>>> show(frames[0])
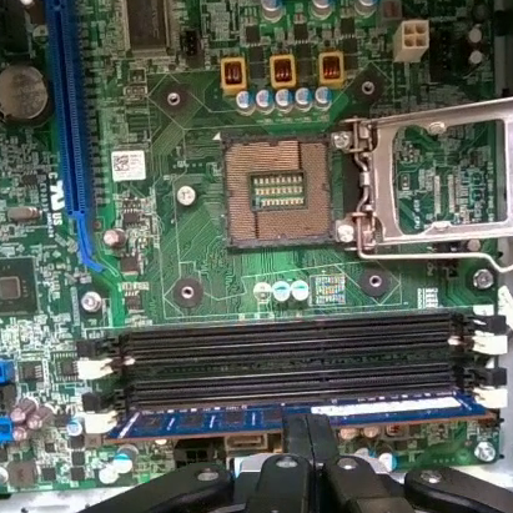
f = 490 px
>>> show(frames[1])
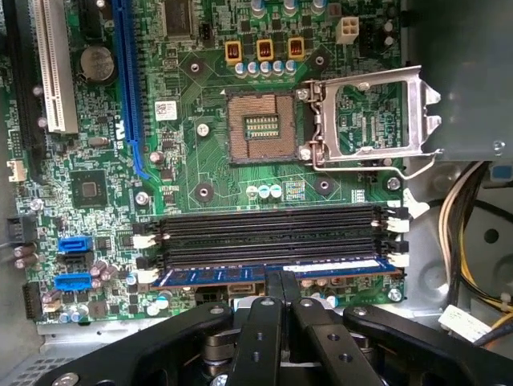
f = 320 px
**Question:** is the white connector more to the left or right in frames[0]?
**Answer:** Right

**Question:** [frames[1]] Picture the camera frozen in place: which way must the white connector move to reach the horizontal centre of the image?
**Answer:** Left

